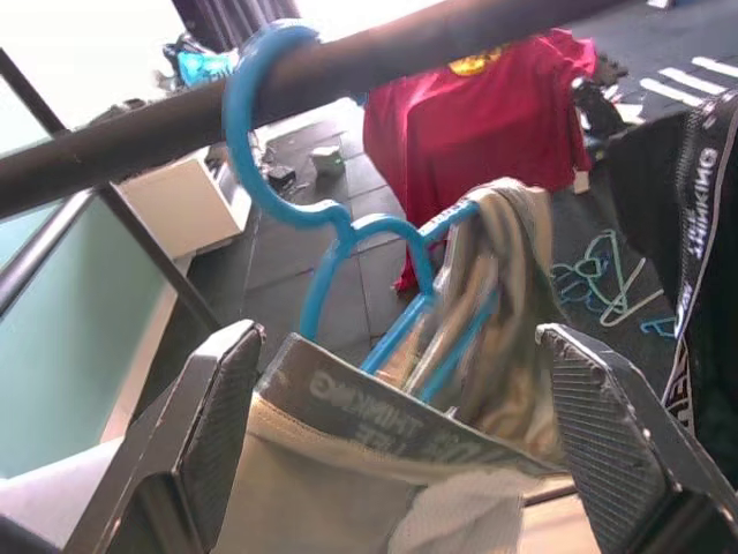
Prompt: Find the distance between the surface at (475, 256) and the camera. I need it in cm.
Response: 23.5 centimetres.

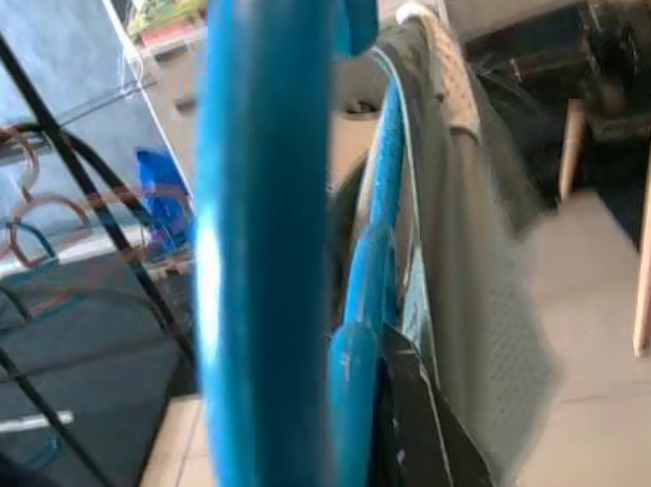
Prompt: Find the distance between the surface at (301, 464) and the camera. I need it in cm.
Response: 5.6 centimetres.

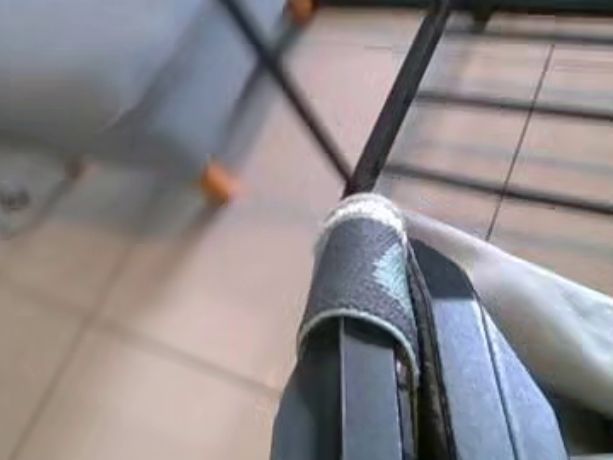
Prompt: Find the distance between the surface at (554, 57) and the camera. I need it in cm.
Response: 89.7 centimetres.

